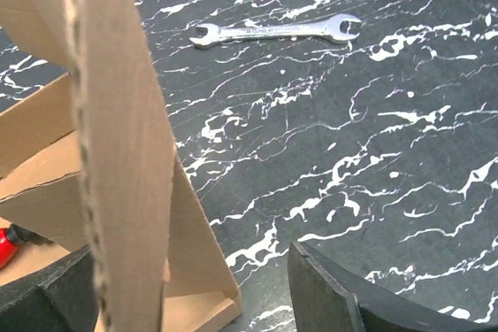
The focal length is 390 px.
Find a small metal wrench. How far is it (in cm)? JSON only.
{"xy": [325, 29], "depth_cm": 40.8}
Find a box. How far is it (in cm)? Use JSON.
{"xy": [18, 166], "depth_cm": 39.8}
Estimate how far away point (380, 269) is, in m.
0.303
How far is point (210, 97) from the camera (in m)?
0.399
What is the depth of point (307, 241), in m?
0.321
